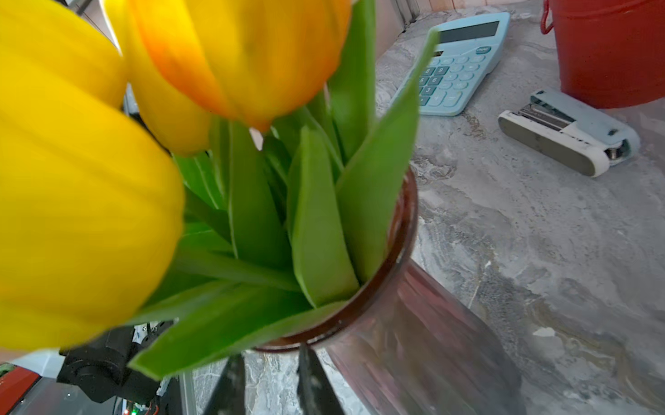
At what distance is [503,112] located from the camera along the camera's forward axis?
410mm

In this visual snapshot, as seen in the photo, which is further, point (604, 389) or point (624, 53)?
point (624, 53)

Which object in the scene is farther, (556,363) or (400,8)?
(400,8)

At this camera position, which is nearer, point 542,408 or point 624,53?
point 542,408

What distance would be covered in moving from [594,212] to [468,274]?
0.106 metres

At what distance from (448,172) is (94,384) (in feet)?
1.540

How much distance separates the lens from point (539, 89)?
40.2cm

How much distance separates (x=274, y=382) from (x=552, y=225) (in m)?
0.308

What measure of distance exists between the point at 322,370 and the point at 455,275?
262mm

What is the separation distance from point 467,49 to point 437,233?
27.8 centimetres

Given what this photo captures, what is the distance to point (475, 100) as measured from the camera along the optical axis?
44.3 centimetres

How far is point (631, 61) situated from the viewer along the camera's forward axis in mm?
312

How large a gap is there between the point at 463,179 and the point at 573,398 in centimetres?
20.4

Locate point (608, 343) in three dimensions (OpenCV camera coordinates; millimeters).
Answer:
(180, 84, 248)

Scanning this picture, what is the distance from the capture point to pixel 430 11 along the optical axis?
69.1cm

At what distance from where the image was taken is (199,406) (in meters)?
0.367

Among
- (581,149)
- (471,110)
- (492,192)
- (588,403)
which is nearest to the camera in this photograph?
(588,403)

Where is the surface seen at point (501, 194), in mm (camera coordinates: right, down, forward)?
(166, -13, 347)

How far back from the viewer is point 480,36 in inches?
18.48

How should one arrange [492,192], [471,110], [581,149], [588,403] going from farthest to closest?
1. [471,110]
2. [492,192]
3. [581,149]
4. [588,403]

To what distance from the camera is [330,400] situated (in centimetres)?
7.9

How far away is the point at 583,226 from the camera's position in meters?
0.296

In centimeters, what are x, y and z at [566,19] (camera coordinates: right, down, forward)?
(20.3, -15.7, 30.9)
